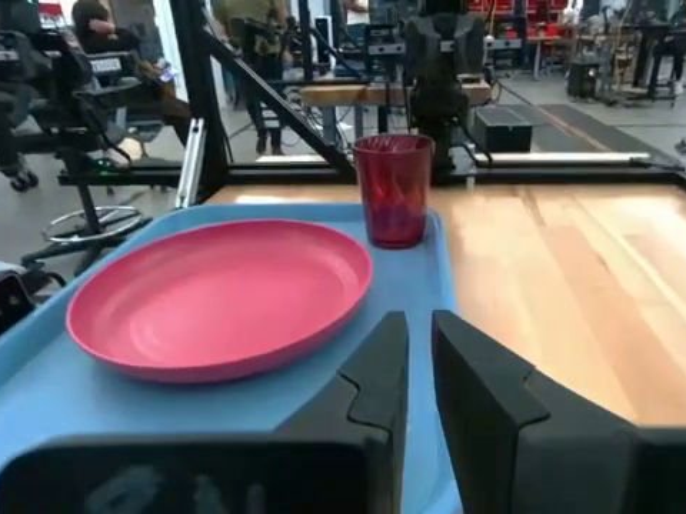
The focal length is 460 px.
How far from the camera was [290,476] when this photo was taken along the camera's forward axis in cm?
3.4

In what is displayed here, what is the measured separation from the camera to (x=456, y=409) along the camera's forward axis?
3.40 inches

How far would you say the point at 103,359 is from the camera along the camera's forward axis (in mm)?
322

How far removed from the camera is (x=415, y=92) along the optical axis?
639 millimetres

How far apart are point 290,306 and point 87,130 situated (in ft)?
1.97

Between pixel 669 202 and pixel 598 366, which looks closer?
pixel 598 366

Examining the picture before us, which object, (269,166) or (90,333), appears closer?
(90,333)

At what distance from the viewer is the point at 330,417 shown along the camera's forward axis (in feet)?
0.20

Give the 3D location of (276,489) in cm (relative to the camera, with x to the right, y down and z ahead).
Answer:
(-0.5, 1.7, 3.5)

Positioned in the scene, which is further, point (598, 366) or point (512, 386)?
point (598, 366)

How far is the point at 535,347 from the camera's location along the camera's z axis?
0.35 m

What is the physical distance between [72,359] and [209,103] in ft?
1.60

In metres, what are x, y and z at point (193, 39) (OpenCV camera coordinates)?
(-0.218, -0.321, 0.702)

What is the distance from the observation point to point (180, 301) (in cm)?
43.2

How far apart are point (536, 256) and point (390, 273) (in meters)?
0.16

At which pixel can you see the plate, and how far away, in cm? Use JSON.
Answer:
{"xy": [217, 291], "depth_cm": 44.7}

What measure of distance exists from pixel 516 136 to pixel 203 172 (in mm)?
1864

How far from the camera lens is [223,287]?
454 millimetres
